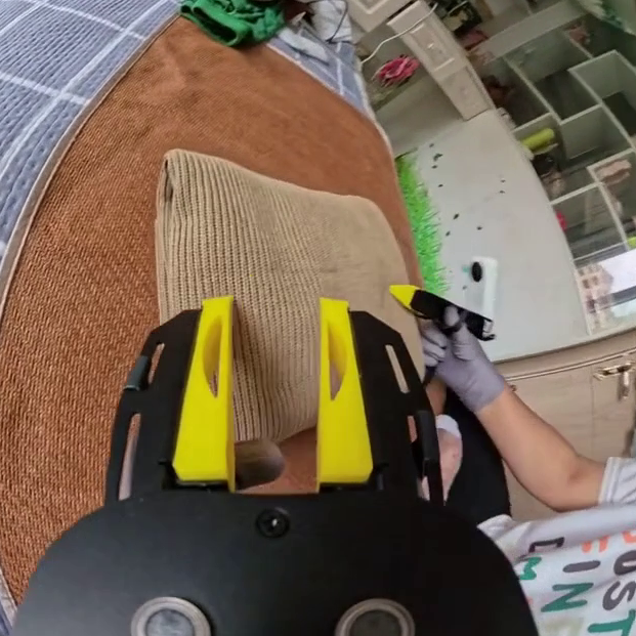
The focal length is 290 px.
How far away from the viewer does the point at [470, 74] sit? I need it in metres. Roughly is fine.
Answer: 1.5 m
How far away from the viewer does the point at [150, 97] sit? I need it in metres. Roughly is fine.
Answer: 0.3 m
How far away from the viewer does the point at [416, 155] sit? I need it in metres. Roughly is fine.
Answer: 2.4 m
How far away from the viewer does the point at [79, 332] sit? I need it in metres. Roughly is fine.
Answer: 0.2 m
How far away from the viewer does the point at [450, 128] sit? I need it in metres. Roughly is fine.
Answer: 2.2 m
